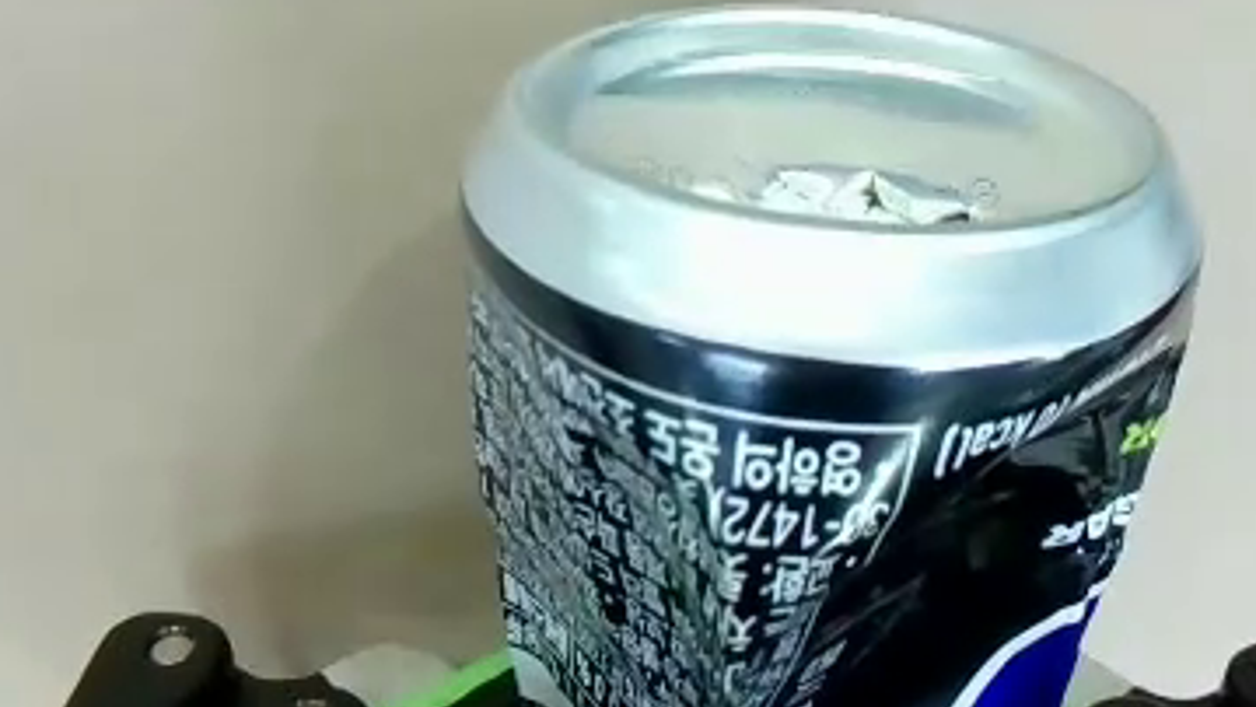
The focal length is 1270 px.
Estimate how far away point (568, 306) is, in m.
0.08
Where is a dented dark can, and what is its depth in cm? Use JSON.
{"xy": [830, 299], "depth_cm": 7.8}
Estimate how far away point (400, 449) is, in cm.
13.2
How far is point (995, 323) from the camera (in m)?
0.08
